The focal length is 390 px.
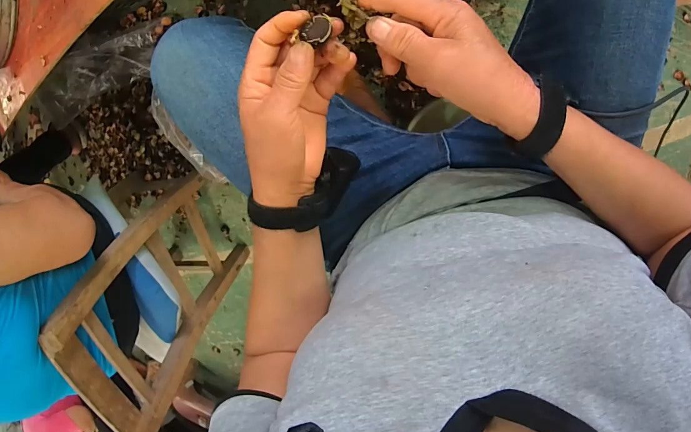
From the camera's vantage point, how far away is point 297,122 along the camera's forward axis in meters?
0.263

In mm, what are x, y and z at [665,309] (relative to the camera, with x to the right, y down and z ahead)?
(175, 62, 156)

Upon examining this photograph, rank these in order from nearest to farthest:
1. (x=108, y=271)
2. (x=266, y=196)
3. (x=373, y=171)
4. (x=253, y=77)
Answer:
(x=253, y=77), (x=266, y=196), (x=373, y=171), (x=108, y=271)

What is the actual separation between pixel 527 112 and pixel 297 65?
158 millimetres

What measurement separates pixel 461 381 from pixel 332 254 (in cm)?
27.1

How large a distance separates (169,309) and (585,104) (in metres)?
0.685

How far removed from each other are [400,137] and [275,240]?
0.193 metres

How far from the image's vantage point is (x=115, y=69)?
0.715 meters

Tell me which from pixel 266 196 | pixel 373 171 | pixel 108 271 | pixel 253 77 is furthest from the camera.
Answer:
pixel 108 271

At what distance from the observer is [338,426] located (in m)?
0.199

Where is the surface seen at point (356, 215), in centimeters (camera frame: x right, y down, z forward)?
(1.2, 0.0, 42.0)

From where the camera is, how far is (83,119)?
93.3cm

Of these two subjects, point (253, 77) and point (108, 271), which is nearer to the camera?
point (253, 77)

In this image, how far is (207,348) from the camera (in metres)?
1.406

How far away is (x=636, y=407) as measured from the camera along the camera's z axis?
13.3cm

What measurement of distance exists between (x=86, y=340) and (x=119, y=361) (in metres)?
0.063

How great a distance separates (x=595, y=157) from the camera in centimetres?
23.2

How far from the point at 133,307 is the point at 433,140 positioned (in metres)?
0.659

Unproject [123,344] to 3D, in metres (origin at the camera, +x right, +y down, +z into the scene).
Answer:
(-0.432, 0.264, 0.633)

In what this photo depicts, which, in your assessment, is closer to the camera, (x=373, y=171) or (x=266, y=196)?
(x=266, y=196)

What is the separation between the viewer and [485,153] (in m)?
0.349

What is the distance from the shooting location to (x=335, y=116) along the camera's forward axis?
16.42 inches
